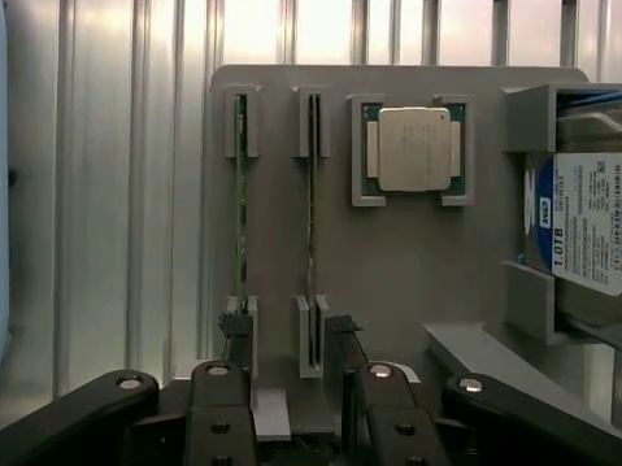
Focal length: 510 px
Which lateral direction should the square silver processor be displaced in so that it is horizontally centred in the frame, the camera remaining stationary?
left
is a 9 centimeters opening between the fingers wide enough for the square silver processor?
yes
